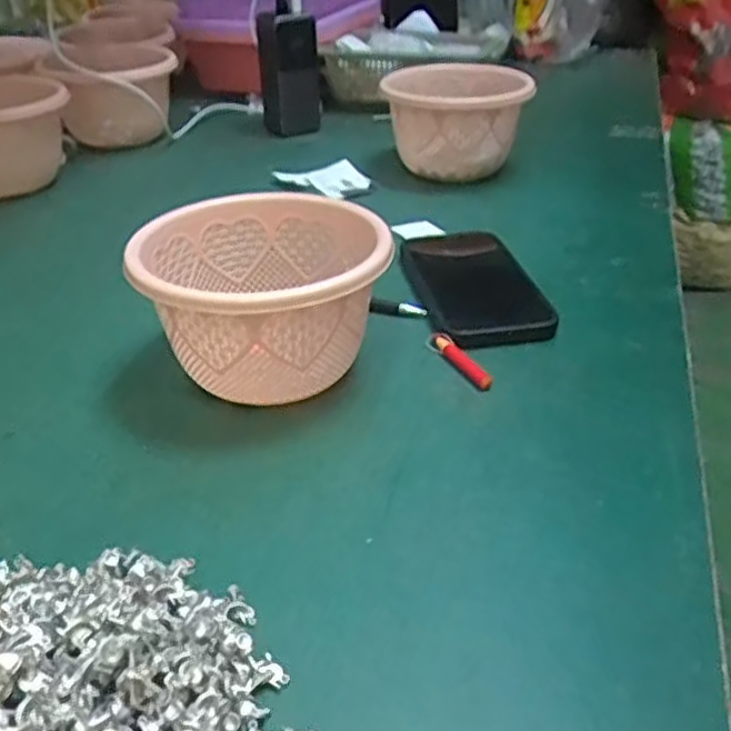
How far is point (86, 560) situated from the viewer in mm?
343

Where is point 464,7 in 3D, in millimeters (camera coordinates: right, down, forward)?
(134, -482, 1042)

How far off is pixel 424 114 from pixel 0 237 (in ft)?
1.25

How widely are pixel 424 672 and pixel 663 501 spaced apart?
159mm

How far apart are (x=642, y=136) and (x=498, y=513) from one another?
0.61m

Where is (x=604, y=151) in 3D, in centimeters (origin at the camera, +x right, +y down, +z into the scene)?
(27.2, -24.3, 87.8)

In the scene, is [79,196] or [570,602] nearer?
[570,602]

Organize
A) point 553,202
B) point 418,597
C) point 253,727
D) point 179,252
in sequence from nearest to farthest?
point 253,727 → point 418,597 → point 179,252 → point 553,202

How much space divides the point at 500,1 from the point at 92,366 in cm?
79.0

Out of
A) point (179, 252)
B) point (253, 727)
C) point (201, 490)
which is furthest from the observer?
point (179, 252)

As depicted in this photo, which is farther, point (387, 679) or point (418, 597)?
point (418, 597)

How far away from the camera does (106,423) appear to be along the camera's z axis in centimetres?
43.8

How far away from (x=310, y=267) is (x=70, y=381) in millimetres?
164

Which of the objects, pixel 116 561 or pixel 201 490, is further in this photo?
pixel 201 490

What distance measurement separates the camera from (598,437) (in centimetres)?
42.2

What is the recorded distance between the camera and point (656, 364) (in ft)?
1.61

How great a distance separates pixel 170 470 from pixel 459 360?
184 mm

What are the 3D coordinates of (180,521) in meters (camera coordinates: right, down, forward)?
(-0.088, 0.074, 0.368)

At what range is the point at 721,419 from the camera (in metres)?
1.61

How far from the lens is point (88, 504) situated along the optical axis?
14.90 inches

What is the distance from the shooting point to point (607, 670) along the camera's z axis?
0.991 ft

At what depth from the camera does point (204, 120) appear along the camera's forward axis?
895 millimetres

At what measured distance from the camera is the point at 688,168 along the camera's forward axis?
183.5 centimetres
